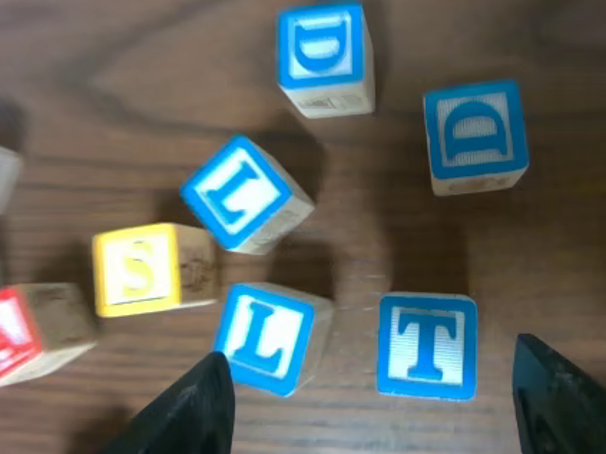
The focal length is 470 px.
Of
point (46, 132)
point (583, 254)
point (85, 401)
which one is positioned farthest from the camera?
point (46, 132)

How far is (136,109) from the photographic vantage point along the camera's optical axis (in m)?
0.215

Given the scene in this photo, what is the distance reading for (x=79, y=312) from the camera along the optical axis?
8.08 inches

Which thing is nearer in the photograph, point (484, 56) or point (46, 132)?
point (484, 56)

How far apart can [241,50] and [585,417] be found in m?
0.189

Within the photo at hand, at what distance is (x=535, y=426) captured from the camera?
3.18 inches

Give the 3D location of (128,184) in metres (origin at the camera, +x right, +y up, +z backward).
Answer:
(-0.075, 0.019, -0.212)

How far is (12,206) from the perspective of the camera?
0.227 metres

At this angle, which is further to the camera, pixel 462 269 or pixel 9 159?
pixel 9 159

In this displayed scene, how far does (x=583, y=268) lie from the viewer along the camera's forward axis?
15.6 cm

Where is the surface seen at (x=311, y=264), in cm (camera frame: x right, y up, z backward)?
(0.4, -1.5, -18.5)

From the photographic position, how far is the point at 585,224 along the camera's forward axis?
158 mm

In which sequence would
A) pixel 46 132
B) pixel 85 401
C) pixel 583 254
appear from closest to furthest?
pixel 583 254 → pixel 85 401 → pixel 46 132

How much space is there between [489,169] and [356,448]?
112 mm

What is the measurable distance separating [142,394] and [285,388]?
0.078m

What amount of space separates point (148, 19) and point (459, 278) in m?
0.180

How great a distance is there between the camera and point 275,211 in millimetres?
159

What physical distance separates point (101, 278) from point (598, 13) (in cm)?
21.1

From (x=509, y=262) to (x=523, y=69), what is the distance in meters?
0.075

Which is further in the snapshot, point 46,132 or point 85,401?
point 46,132

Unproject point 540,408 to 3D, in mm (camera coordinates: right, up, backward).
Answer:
(42, -32, -78)

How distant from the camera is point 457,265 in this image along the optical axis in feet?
0.554

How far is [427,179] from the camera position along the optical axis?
0.576 feet
